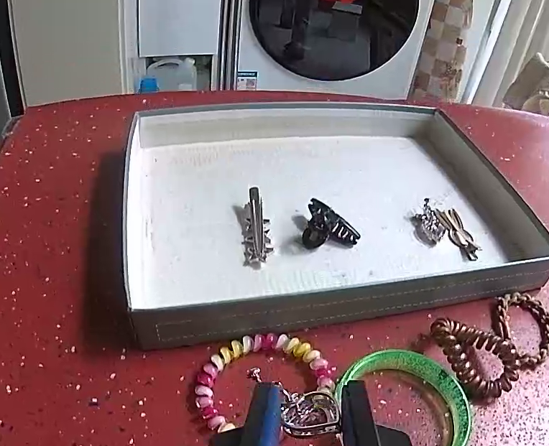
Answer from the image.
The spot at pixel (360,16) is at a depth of 1.194 m.
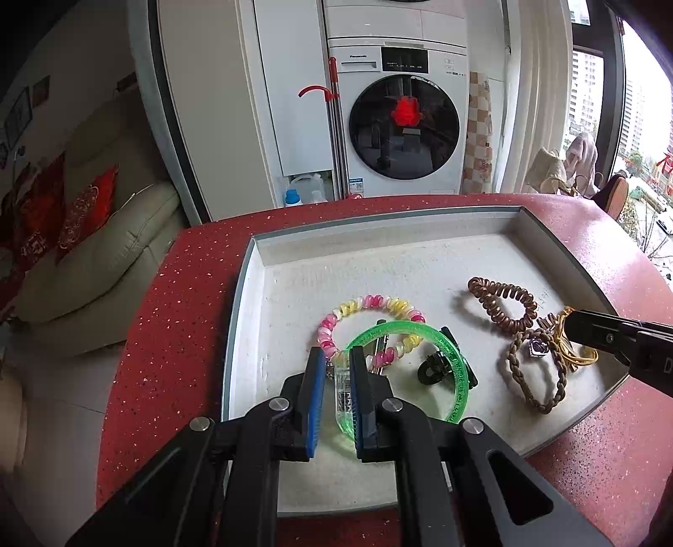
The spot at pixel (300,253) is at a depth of 0.238 m.
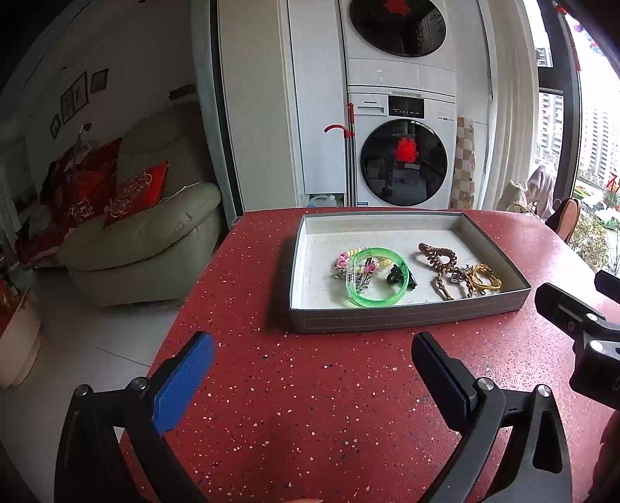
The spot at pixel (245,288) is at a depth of 0.306 m.
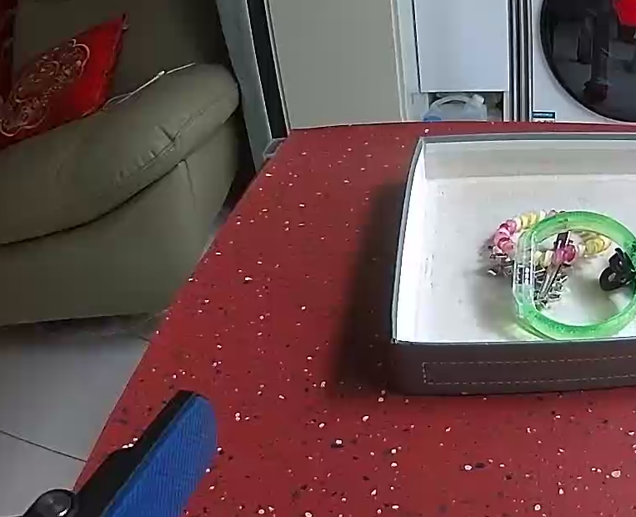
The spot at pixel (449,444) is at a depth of 0.208 m.
